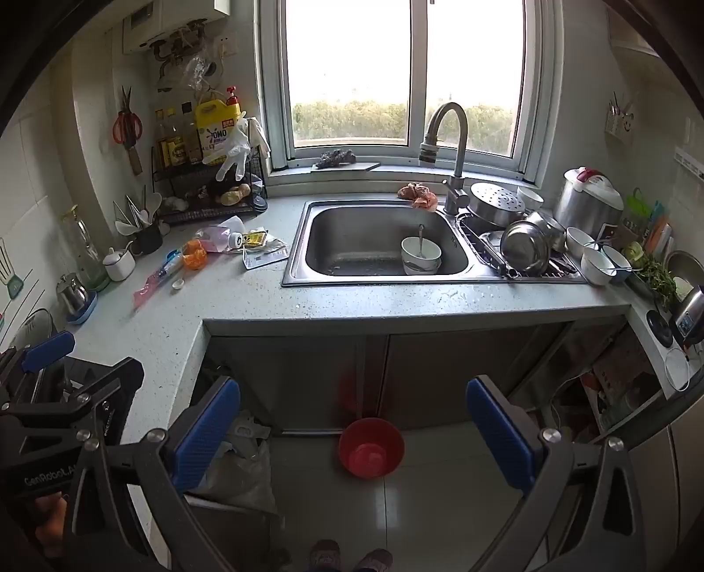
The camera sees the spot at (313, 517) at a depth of 28.8 in.
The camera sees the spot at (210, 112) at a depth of 21.4 in.
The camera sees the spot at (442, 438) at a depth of 38.1 in.
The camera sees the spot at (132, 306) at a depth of 18.4 in.
